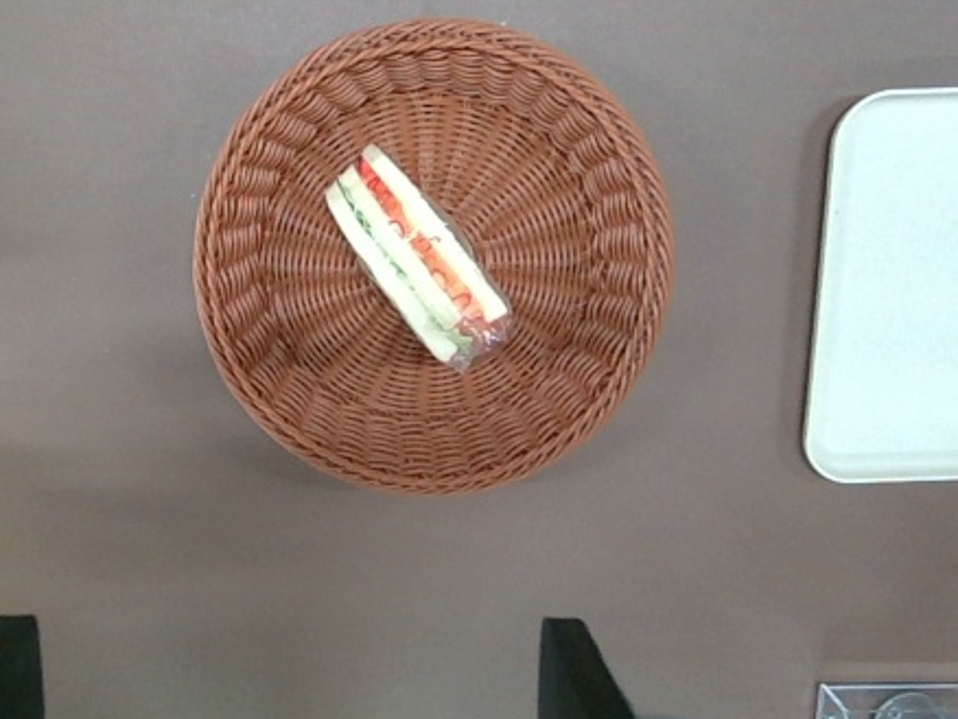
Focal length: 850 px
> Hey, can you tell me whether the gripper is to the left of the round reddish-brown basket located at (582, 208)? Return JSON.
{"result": true}
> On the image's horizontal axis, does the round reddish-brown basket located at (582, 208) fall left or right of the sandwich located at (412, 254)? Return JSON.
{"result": "right"}
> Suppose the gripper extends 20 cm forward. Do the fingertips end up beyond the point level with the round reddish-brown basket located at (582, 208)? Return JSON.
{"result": false}
